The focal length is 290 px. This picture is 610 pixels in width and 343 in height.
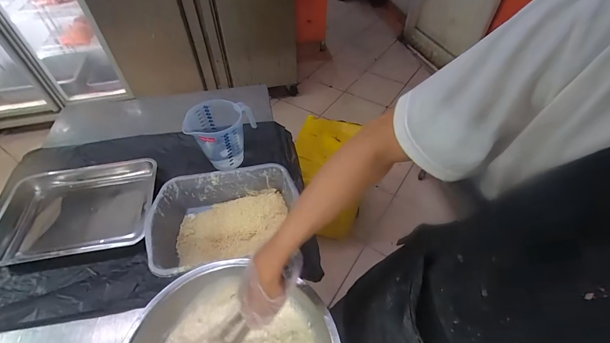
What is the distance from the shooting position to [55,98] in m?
2.212

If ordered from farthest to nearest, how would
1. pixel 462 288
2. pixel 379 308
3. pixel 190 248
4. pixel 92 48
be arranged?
pixel 92 48
pixel 190 248
pixel 379 308
pixel 462 288

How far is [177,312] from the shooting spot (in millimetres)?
607

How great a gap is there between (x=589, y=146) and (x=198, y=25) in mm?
2443

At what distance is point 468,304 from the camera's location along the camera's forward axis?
0.298 meters

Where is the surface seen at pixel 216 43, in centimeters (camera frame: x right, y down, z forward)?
(-67.5, -97.7, 222.9)

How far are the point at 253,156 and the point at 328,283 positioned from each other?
899mm

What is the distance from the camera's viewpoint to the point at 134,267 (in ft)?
2.323

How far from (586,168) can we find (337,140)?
123.6cm

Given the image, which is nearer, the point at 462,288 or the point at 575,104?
the point at 575,104

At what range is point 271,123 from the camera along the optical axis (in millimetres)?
1051

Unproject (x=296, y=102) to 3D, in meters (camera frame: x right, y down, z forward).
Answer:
(-0.082, -0.625, 2.654)

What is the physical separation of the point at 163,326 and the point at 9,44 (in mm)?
2383

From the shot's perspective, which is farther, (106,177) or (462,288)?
(106,177)

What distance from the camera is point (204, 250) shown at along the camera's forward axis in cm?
73.4

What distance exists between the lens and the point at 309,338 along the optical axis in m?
0.589

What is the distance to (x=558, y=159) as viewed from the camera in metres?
0.210

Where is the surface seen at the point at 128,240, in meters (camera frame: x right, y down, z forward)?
(-0.459, 0.181, 0.761)

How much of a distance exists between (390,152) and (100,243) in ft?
2.466

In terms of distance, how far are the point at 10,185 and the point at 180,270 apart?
2.368 feet

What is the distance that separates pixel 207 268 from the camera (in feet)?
1.913

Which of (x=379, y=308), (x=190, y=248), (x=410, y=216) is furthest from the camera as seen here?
(x=410, y=216)

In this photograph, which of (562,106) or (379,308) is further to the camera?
(379,308)
